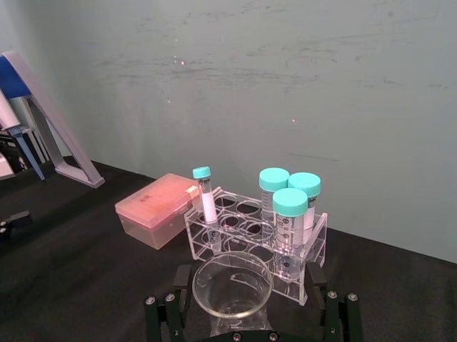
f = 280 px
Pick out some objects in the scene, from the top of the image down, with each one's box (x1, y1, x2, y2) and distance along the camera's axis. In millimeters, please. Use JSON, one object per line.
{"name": "pipette stand", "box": [0, 51, 105, 188], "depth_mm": 505}
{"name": "pink plastic box", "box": [115, 174, 199, 249], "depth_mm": 387}
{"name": "pipette stand", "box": [184, 187, 328, 306], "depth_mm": 400}

